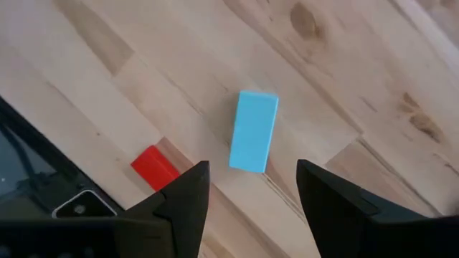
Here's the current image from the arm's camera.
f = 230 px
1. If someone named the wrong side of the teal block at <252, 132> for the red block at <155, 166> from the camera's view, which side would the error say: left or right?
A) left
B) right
B
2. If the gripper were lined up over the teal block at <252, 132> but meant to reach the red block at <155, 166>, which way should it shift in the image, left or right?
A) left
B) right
A
